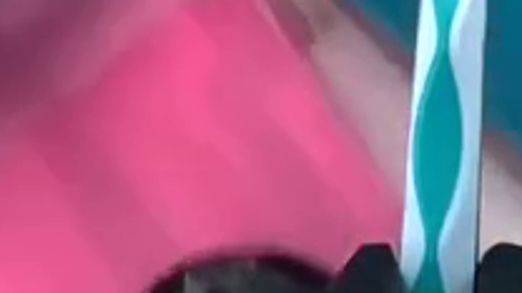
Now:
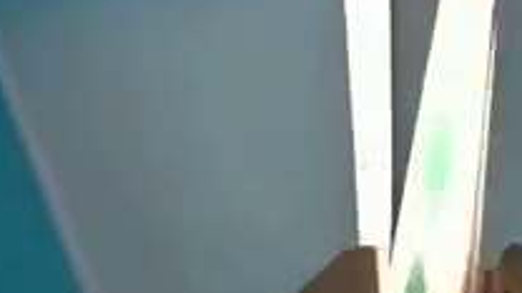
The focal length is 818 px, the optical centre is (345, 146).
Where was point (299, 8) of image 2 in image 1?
out of view
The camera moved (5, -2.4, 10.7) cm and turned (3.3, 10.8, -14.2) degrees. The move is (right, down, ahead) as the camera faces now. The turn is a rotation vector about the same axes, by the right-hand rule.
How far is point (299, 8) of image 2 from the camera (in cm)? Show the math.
In image 1: out of view, so can't triangulate
Estimated depth ≈ 18.8 cm
